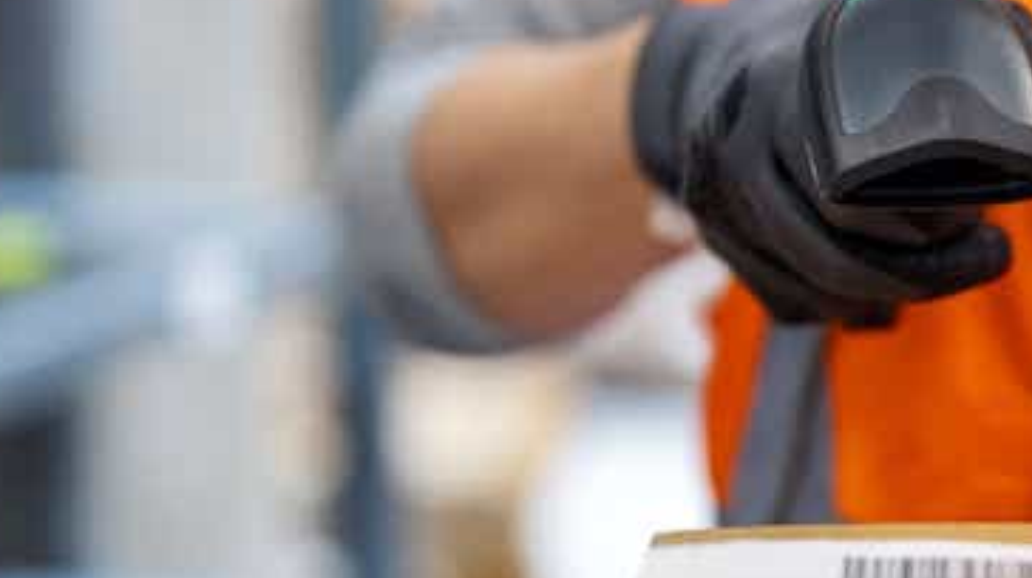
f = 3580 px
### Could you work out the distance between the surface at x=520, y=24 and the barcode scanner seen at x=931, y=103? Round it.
Roughly 42cm

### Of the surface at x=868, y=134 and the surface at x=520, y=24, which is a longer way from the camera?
The surface at x=520, y=24

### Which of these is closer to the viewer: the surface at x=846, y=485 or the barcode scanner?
The barcode scanner

